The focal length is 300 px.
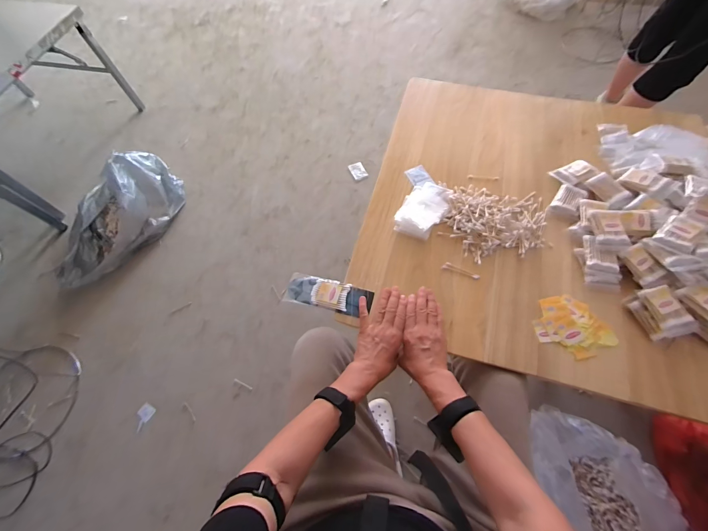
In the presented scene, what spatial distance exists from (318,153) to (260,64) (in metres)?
0.791

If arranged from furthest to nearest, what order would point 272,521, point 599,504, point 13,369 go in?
point 13,369
point 599,504
point 272,521

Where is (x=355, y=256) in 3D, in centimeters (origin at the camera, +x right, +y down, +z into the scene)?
(0.4, -2.0, 64.8)

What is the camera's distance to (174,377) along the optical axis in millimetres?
1036

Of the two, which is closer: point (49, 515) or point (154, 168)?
point (49, 515)

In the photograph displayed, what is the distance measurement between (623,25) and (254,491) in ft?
8.763

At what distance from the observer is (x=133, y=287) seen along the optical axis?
1.182 meters

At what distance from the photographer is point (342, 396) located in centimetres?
44.9

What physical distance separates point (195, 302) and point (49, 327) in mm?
540

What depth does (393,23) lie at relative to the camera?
1.896m

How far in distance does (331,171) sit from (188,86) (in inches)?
40.87

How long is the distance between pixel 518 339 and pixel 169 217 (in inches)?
53.77

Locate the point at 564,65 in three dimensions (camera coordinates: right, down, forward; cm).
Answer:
(113.2, -107.8, 161.1)

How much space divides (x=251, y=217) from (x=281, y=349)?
0.619m

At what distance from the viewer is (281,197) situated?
136.3 centimetres

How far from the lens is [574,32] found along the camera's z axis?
5.608 feet

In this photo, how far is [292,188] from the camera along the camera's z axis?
4.489 feet

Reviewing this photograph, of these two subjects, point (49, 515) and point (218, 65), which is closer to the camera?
point (49, 515)

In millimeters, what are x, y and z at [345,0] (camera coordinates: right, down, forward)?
(-58, -1799, 2031)

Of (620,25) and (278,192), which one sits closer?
(278,192)

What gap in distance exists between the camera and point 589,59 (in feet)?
5.737

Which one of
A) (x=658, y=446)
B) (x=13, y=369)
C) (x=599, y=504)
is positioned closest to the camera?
(x=599, y=504)

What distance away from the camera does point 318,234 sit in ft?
4.142
